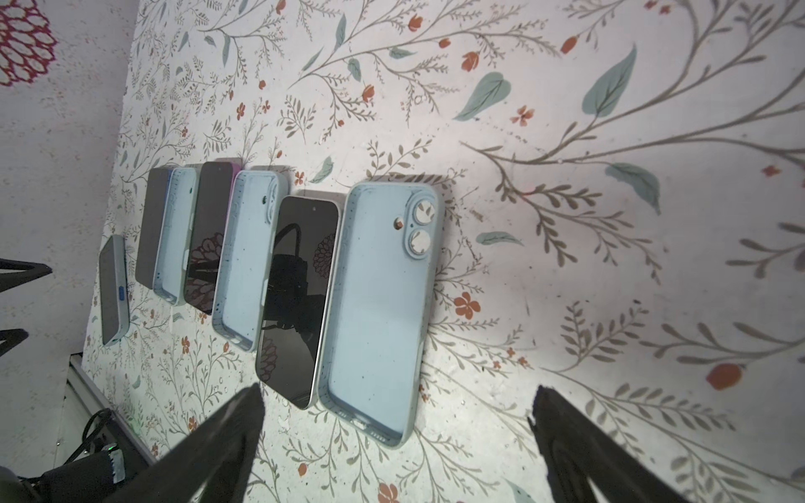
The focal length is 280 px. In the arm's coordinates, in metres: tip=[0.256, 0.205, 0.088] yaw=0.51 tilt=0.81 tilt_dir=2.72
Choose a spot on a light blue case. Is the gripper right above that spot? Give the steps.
Light blue case: pixel (381, 294)
Spot straight below the gripper: (468, 359)
Gap right in the picture ≈ -0.056 m
Gap up in the picture ≈ 0.033 m
Picture right, in the arm's axes = (cos(yaw), sin(yaw)) = (cos(0.51), sin(0.51)) = (0.873, 0.488)
Picture up, in the arm's axes = (-sin(yaw), cos(yaw)) = (-0.488, 0.873)
Move = gap right × picture right + gap up × picture up = -0.056 × (0.873, 0.488) + 0.033 × (-0.488, 0.873) = (-0.065, 0.001) m
Target = tip + move = (0.256, 0.205) + (-0.065, 0.001) = (0.191, 0.206) m
Distance to move = √((-0.065)² + 0.001²) = 0.065 m
Lined up (within 0.02 m)? 0.065 ≥ 0.02, so no
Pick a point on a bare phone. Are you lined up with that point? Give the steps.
Bare phone: pixel (160, 173)
Spot straight below the gripper: (468, 359)
Gap right in the picture ≈ -0.397 m
Gap up in the picture ≈ 0.182 m
Picture right, in the arm's axes = (cos(yaw), sin(yaw)) = (cos(0.51), sin(0.51)) = (0.873, 0.488)
Picture up, in the arm's axes = (-sin(yaw), cos(yaw)) = (-0.488, 0.873)
Move = gap right × picture right + gap up × picture up = -0.397 × (0.873, 0.488) + 0.182 × (-0.488, 0.873) = (-0.435, -0.035) m
Target = tip + move = (0.256, 0.205) + (-0.435, -0.035) = (-0.179, 0.170) m
Distance to move = √((-0.435)² + (-0.035)²) = 0.436 m
Lined up (within 0.02 m)? 0.436 ≥ 0.02, so no
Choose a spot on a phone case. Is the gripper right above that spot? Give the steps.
Phone case: pixel (180, 205)
Spot straight below the gripper: (468, 359)
Gap right in the picture ≈ -0.352 m
Gap up in the picture ≈ 0.136 m
Picture right, in the arm's axes = (cos(yaw), sin(yaw)) = (cos(0.51), sin(0.51)) = (0.873, 0.488)
Picture up, in the arm's axes = (-sin(yaw), cos(yaw)) = (-0.488, 0.873)
Move = gap right × picture right + gap up × picture up = -0.352 × (0.873, 0.488) + 0.136 × (-0.488, 0.873) = (-0.374, -0.053) m
Target = tip + move = (0.256, 0.205) + (-0.374, -0.053) = (-0.118, 0.152) m
Distance to move = √((-0.374)² + (-0.053)²) = 0.378 m
Lined up (within 0.02 m)? 0.378 ≥ 0.02, so no
